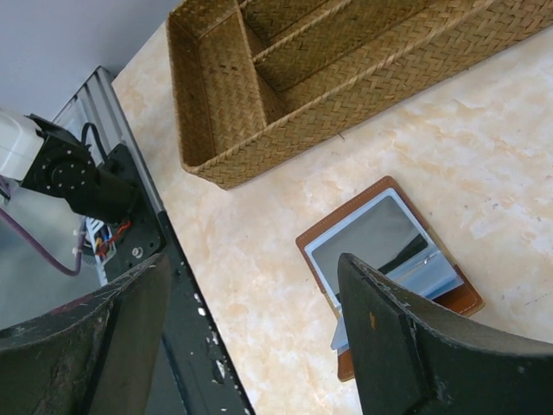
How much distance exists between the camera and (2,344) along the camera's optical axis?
6.0cm

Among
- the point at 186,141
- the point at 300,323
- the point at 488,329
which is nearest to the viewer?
the point at 488,329

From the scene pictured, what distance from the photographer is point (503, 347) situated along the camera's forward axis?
0.062 m

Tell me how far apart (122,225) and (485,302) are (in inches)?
16.02

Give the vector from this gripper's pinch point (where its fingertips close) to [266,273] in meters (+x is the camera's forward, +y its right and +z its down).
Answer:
(0.218, -0.001, 0.043)

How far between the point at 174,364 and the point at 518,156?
368 mm

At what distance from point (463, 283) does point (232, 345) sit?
216mm

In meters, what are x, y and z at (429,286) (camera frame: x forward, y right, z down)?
(0.276, 0.112, 0.058)

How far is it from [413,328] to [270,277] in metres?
0.287

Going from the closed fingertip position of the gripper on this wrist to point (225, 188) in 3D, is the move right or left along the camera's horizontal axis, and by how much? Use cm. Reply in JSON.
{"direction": "left", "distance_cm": 4.9}

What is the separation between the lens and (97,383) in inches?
3.17

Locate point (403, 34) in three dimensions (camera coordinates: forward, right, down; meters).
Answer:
(0.362, 0.121, -0.166)

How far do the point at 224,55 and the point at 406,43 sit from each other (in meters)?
0.235

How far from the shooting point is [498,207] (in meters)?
0.282

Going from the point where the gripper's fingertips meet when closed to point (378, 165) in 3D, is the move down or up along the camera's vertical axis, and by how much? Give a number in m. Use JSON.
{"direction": "up", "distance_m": 0.059}

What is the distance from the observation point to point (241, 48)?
18.64 inches

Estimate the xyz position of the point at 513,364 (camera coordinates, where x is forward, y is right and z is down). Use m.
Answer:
(0.048, 0.030, 0.020)

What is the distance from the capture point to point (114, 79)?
25.98 inches

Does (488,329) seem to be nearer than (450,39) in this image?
Yes

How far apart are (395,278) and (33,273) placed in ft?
1.818

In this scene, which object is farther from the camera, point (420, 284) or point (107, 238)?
point (107, 238)

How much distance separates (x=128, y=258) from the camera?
0.461 m

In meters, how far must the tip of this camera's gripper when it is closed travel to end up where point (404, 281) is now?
0.178

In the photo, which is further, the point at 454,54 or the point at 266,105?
the point at 266,105

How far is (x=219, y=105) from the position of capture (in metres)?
0.464

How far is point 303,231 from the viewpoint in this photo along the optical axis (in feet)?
1.143

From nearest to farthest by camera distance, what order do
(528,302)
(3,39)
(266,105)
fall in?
(528,302) < (266,105) < (3,39)
